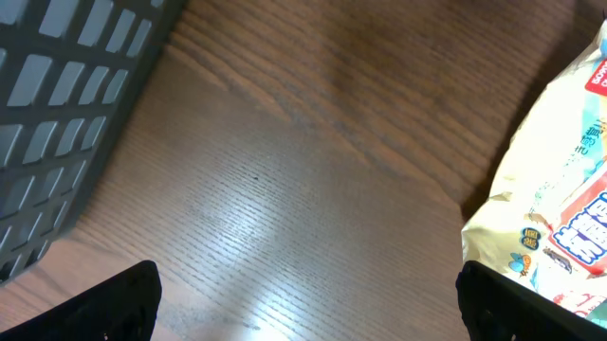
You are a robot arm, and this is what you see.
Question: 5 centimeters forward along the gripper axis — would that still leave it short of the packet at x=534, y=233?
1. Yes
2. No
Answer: 1

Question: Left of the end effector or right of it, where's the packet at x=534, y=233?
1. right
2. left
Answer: 1

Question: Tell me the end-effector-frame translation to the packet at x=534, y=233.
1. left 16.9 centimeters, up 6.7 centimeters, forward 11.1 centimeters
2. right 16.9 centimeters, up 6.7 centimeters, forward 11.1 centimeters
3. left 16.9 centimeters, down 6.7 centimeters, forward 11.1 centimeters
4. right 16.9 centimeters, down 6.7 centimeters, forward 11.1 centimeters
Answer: 4

